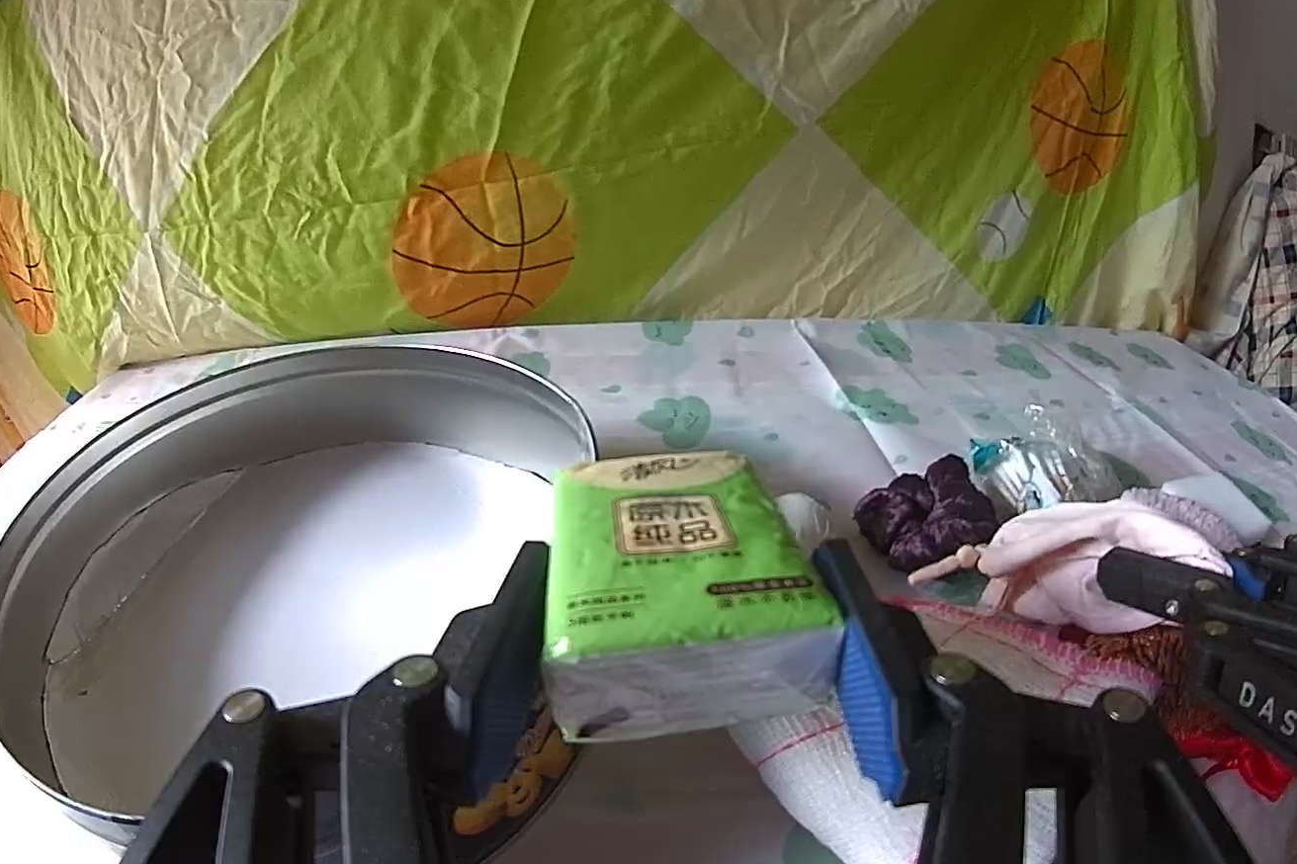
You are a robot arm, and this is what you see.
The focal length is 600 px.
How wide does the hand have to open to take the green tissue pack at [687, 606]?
It measures about 5 cm.
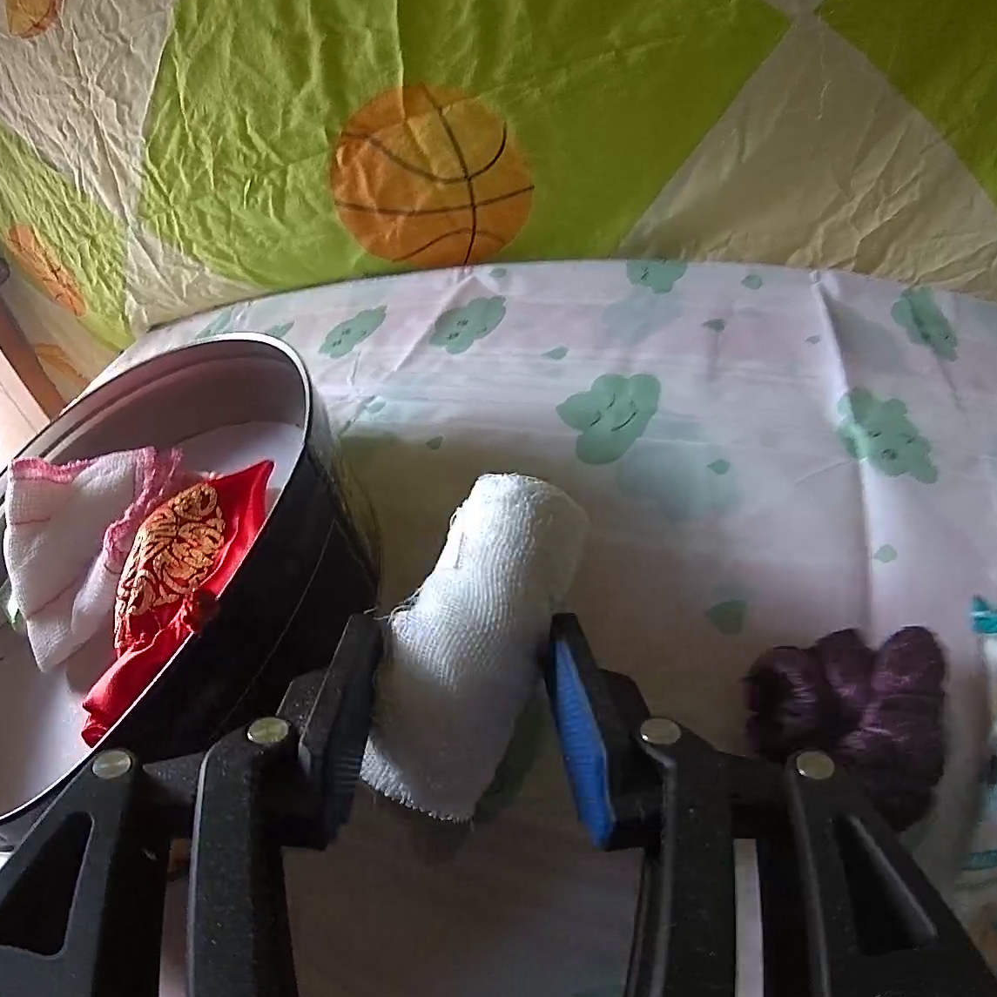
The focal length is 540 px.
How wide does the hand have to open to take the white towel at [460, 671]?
It measures about 3 cm.
